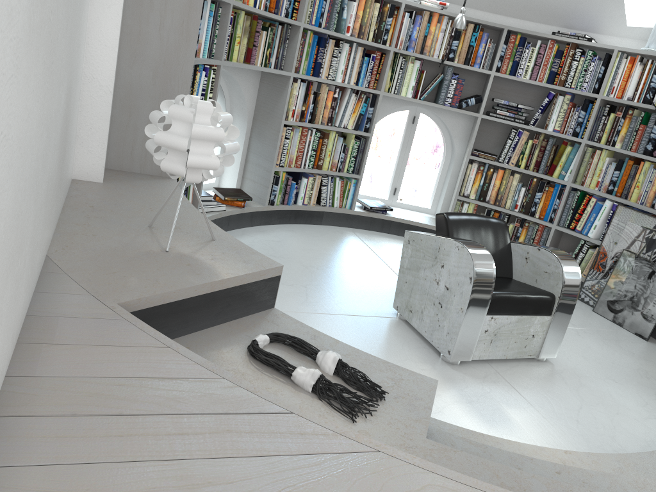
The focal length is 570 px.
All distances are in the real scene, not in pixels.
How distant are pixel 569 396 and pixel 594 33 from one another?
3.39 metres

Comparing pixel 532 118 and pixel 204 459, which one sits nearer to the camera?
pixel 204 459

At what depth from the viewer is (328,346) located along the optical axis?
6.38ft

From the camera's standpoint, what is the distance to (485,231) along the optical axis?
3628mm

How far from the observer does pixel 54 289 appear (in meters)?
1.54

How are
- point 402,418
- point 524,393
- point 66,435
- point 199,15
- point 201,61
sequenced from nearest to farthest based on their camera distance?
point 66,435 < point 402,418 < point 199,15 < point 524,393 < point 201,61

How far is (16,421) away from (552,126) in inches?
192

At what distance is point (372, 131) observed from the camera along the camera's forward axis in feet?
16.7

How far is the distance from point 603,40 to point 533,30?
60 centimetres

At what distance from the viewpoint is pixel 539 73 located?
16.2 ft

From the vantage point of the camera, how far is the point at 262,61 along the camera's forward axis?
4.26 m

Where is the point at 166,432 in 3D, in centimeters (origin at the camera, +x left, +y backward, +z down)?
(31, -110, 39)

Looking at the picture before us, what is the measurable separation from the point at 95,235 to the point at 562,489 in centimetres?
163

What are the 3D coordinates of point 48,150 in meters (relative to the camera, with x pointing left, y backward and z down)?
(0.72, -1.46, -0.20)

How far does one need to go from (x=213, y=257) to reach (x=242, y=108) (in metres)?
2.94

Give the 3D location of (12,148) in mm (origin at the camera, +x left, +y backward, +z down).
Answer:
(519, -934, -132)

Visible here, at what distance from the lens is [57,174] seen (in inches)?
70.2

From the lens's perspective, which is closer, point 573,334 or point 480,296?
point 480,296

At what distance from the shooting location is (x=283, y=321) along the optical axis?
205cm

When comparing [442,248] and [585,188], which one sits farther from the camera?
[585,188]

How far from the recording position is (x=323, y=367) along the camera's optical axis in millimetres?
1780

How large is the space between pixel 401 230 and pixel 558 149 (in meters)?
1.61

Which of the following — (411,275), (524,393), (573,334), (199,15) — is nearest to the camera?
(199,15)
